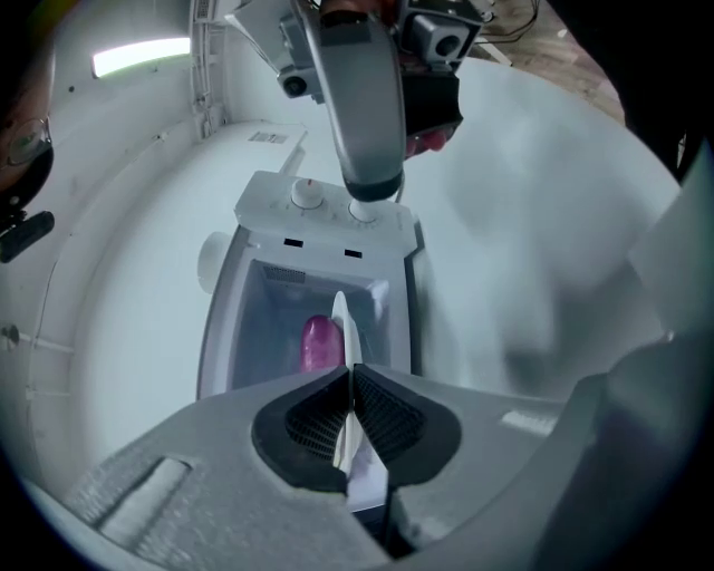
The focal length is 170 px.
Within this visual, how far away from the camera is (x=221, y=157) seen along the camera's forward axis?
5.105 ft

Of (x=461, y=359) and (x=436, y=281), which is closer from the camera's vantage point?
(x=461, y=359)

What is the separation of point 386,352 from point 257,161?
256.8cm

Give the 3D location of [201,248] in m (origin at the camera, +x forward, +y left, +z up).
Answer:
(0.177, 0.203, 0.048)

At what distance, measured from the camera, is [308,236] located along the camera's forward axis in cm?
20.6

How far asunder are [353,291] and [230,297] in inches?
6.68

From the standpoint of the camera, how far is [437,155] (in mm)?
217

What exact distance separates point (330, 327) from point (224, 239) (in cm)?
19.6

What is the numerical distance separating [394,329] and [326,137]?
3731mm

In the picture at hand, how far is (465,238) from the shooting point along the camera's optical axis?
16.8 centimetres

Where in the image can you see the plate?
[339, 318]

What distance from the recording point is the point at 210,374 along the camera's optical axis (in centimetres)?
12.6

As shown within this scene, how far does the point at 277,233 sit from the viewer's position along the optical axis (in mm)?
196

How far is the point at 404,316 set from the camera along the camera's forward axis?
0.218 meters

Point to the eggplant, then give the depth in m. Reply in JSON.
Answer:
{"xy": [319, 340], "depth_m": 0.155}

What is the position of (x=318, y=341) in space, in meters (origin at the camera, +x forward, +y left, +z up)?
(0.155, 0.034, -0.056)

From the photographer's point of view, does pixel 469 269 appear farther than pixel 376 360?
No

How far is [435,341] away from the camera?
0.192 metres

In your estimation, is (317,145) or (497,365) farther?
(317,145)
